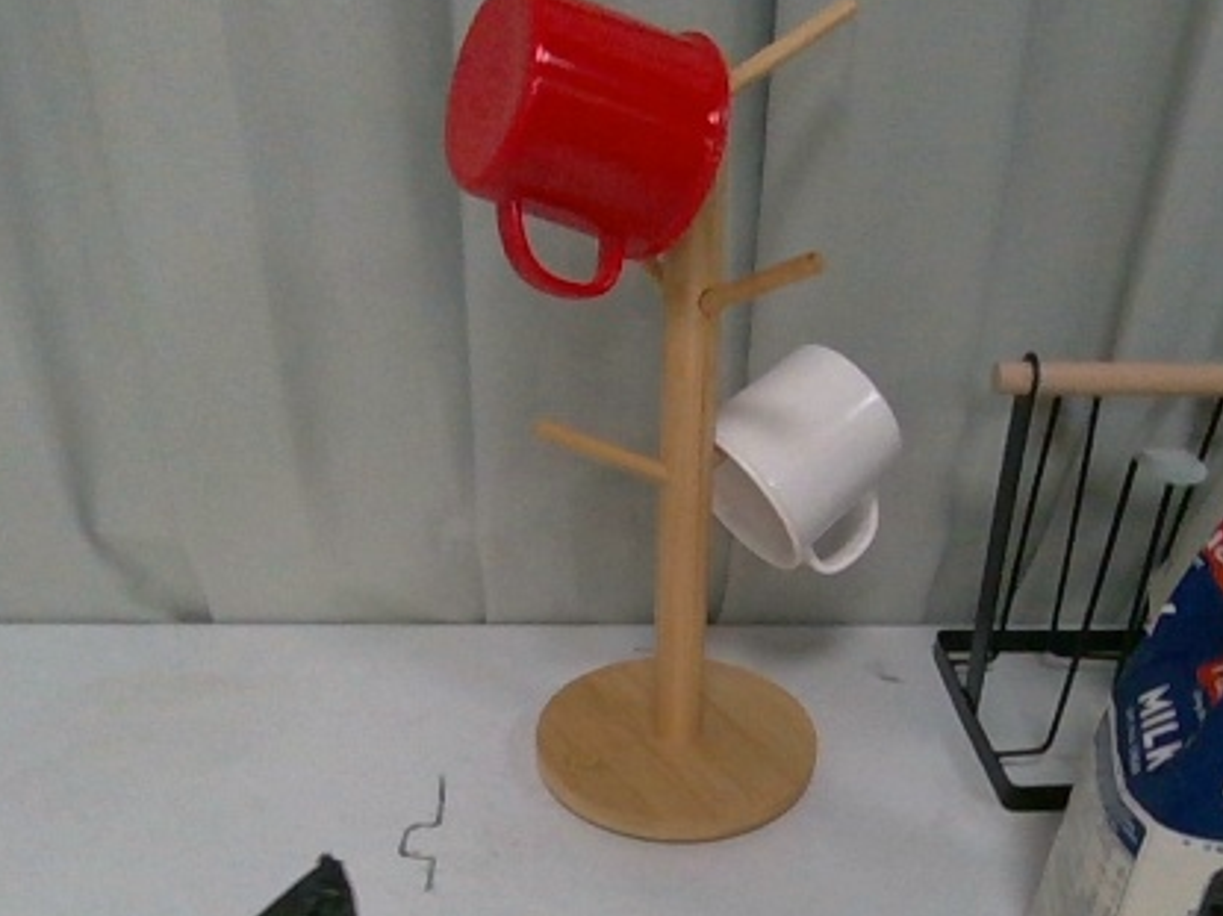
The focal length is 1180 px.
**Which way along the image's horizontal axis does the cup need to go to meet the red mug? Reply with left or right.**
Left

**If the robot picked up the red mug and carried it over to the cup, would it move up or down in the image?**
Down

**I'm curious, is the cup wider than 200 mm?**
No

